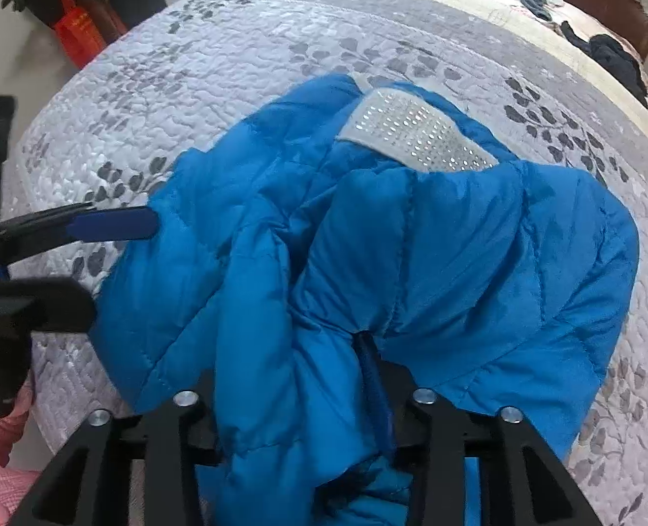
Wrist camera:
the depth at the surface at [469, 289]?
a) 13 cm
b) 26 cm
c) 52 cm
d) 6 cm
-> a
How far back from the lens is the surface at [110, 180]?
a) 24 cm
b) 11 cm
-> a
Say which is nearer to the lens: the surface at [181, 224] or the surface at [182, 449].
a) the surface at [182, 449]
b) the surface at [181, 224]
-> a
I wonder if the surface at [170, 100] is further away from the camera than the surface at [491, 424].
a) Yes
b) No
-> a
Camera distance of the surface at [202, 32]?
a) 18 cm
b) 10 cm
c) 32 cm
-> c
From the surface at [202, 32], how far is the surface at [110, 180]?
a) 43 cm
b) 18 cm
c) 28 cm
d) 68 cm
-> c
